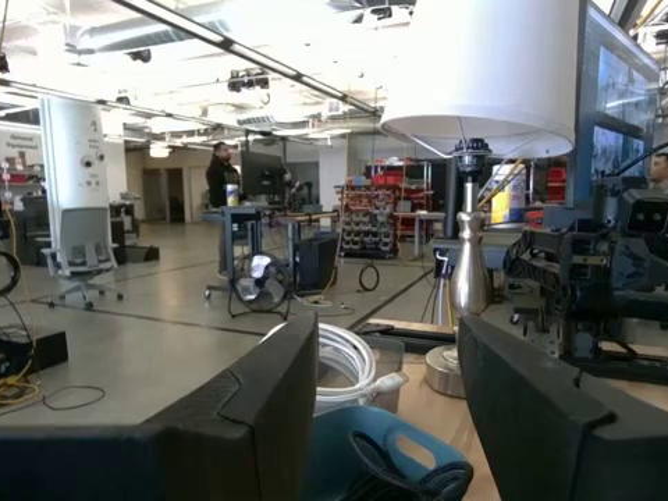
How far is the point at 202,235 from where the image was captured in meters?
6.429

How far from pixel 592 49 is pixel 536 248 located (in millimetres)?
581

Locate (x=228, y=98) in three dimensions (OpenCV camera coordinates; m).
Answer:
(-1.351, -1.960, 5.854)

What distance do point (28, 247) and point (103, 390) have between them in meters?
3.920

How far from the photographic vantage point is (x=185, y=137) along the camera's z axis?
6054 millimetres

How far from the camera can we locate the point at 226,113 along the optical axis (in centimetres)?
593.5

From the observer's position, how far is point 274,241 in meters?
5.249

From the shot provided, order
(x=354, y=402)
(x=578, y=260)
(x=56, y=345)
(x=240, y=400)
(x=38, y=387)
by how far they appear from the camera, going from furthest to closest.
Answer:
(x=56, y=345), (x=38, y=387), (x=578, y=260), (x=354, y=402), (x=240, y=400)

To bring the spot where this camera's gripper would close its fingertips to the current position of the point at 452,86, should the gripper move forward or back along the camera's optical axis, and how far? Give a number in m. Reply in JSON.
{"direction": "forward", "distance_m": 0.462}

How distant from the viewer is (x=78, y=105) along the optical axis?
5281mm

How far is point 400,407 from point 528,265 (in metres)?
0.360

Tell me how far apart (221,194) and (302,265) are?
4.305 ft

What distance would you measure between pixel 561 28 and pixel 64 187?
228.35 inches

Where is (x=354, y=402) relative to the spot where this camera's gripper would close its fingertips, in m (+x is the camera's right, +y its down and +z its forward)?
(0.006, 0.127, 0.323)

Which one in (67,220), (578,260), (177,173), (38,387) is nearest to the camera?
(578,260)

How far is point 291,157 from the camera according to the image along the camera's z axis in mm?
5913

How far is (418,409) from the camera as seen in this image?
515 mm

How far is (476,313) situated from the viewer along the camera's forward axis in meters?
0.638

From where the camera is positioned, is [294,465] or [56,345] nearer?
[294,465]

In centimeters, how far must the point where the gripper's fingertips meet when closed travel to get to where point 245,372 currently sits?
4.4

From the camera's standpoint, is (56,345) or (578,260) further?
(56,345)

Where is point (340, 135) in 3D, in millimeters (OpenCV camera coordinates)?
(82, -1468, 5794)

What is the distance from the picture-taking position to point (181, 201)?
631.7cm

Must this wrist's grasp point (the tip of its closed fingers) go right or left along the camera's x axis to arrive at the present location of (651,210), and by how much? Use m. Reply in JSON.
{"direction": "right", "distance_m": 0.348}

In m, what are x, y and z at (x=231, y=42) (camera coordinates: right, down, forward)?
(-1.080, -2.198, 4.801)

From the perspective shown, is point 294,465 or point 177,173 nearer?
point 294,465

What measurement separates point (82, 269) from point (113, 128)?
1930 millimetres
